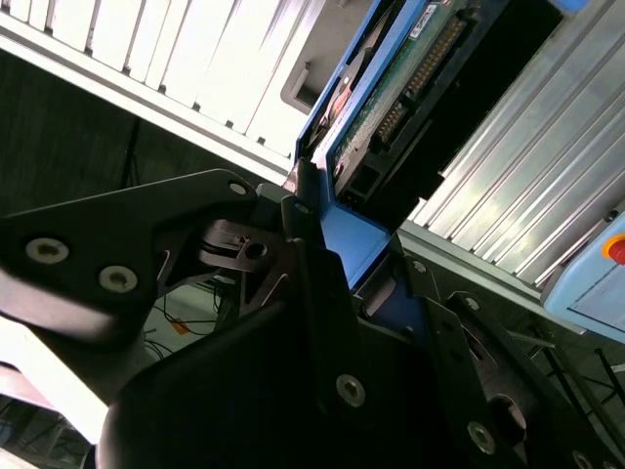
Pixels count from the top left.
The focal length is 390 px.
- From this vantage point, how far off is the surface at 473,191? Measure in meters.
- Around 0.48 meters
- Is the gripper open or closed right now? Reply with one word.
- Closed
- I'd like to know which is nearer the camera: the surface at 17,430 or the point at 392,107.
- The point at 392,107
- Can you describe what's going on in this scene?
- A black robotic gripper reaches toward a blue-framed piece of electronics with an exposed circuit board and connectors. Behind it is a ribbed, silvery metal surface, and a light blue box with a red button sits off to the right. The floor area beyond is dark, with some loose cables visible.
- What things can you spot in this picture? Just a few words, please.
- Black gripper, blue-framed electronics, ribbed metal surface, red button, cables
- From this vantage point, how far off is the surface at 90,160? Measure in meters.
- Around 1.31 meters
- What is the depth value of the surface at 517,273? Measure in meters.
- Around 0.55 meters
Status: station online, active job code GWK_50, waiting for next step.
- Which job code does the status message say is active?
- The active job code is GWK_50.
